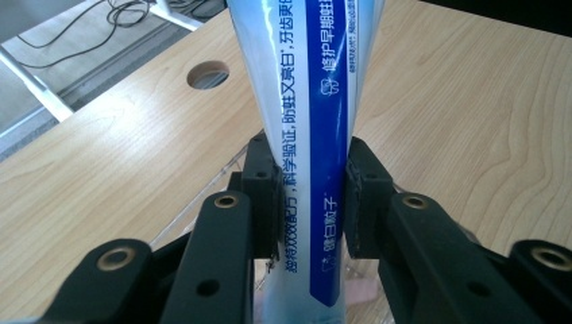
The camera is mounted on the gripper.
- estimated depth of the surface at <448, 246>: 6.1 cm
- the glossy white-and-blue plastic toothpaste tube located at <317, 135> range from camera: 8.7 cm
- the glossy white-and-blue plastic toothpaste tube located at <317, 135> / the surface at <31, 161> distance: 31.7 cm
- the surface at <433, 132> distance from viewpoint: 25.2 cm
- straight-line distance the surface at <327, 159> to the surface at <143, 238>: 19.1 cm
